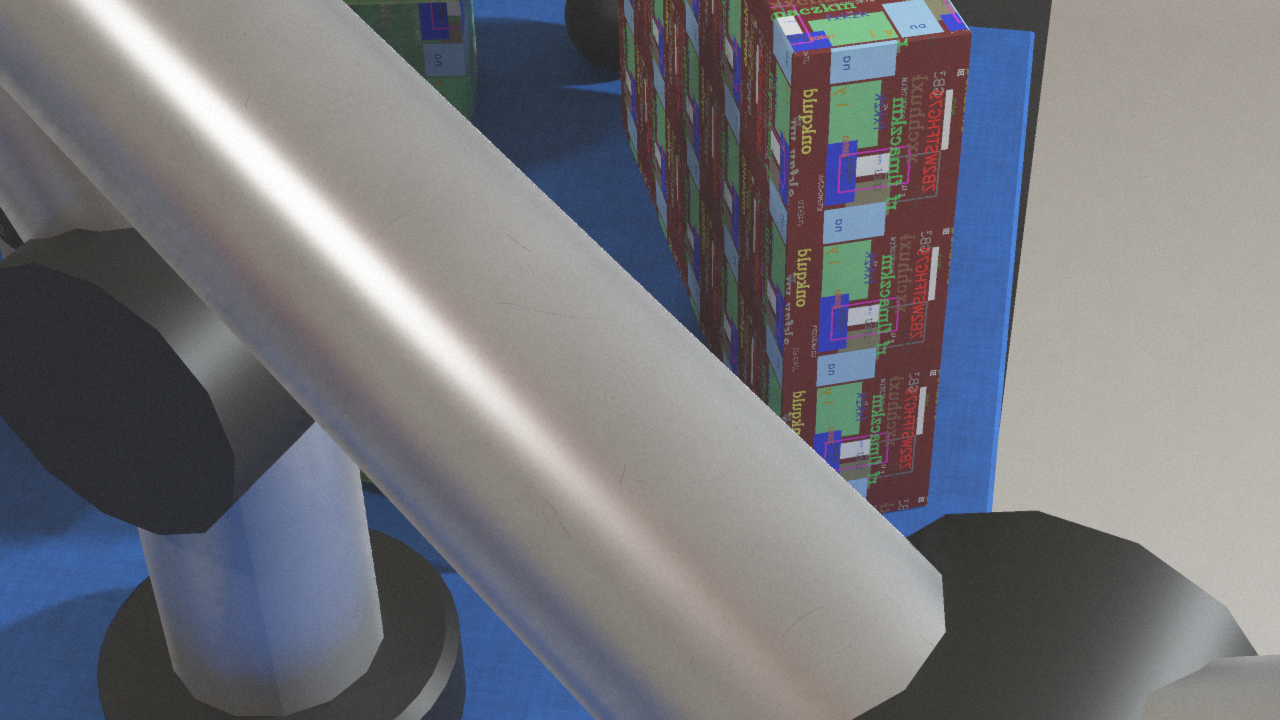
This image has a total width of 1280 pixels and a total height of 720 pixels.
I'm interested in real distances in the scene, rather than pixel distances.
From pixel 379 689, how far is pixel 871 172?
22.4 cm

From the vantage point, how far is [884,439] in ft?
2.325

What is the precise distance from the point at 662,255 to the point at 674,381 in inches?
18.81

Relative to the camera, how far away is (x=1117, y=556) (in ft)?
1.218

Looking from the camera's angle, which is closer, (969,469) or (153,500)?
(153,500)

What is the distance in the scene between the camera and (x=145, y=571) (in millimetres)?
718

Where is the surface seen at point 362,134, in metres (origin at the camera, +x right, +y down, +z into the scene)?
(-0.056, -0.045, 0.403)

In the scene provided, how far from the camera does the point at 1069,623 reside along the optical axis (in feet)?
1.177

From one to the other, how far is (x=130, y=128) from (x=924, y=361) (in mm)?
345

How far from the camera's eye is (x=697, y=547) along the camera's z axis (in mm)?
365

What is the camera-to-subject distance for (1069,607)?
0.362m

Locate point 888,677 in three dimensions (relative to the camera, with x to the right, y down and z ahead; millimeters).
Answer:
(44, 56, 353)

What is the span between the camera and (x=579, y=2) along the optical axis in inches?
37.01

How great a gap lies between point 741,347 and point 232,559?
23.5 cm

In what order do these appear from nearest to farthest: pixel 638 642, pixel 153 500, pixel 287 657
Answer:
pixel 638 642
pixel 153 500
pixel 287 657

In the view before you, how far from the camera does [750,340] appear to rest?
72.4cm

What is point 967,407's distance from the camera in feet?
2.550

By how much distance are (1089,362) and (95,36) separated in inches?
68.84

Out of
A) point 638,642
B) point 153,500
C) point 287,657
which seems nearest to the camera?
point 638,642

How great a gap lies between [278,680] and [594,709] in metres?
0.248

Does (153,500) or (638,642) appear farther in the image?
(153,500)

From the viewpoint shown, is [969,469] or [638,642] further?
[969,469]

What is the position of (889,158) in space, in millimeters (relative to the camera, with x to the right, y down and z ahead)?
(78, -63, 632)
